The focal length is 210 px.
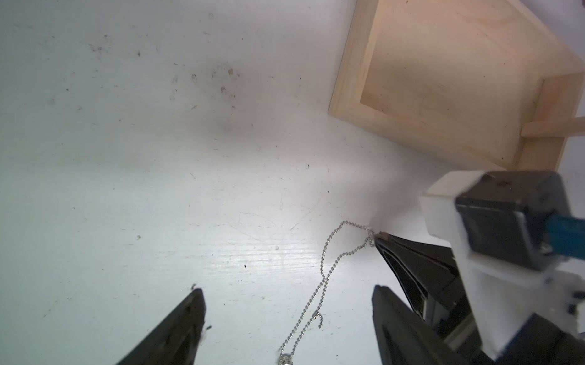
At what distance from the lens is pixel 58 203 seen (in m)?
0.144

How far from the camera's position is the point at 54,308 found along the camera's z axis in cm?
15.3

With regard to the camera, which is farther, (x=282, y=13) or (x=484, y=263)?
(x=282, y=13)

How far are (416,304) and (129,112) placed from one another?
0.264 m

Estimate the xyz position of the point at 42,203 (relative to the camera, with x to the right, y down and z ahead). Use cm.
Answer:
(-16.8, 1.3, 14.2)

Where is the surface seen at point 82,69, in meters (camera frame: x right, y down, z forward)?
(-0.138, -0.070, 0.137)

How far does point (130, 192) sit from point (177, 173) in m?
0.034

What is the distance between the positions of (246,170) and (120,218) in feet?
0.319

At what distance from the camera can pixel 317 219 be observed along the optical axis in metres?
0.208

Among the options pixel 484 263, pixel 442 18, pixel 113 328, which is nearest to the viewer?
pixel 484 263

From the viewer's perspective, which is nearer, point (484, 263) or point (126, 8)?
point (484, 263)

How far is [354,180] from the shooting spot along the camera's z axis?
0.214 metres

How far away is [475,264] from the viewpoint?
0.325 feet

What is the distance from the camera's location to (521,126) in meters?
0.279

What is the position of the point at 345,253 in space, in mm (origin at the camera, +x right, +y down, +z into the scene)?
(56, 70, 224)

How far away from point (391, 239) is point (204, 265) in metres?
0.168

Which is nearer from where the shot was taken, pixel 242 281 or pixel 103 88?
pixel 103 88

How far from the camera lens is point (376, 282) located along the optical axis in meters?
0.243

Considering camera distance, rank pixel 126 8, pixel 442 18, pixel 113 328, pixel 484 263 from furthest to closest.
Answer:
1. pixel 442 18
2. pixel 113 328
3. pixel 126 8
4. pixel 484 263

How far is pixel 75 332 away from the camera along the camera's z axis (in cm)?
15.9

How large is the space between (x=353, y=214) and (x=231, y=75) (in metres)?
0.166

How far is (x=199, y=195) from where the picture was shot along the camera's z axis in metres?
0.171

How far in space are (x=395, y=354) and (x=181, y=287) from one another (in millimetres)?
164
